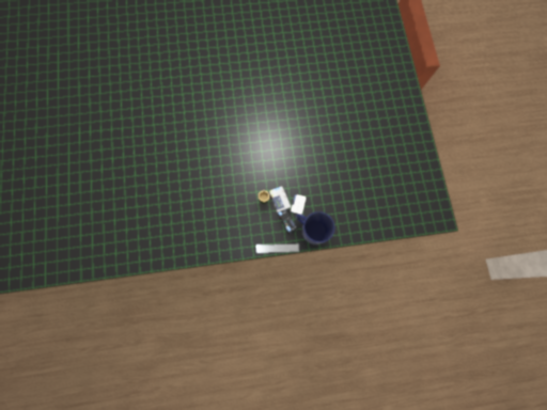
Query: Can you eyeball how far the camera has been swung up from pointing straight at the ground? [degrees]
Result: 14°
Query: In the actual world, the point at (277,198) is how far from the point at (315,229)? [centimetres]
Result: 15 cm
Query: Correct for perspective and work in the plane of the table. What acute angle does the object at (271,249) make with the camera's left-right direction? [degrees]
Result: 2°
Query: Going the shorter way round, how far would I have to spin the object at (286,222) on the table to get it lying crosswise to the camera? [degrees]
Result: 62°
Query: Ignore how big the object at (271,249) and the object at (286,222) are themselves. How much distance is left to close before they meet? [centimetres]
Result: 3 cm
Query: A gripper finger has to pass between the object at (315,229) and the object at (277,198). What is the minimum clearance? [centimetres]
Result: 4 cm
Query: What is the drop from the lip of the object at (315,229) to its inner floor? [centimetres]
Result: 8 cm
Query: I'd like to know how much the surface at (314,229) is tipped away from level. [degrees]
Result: 1°
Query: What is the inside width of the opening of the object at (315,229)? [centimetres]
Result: 8 cm
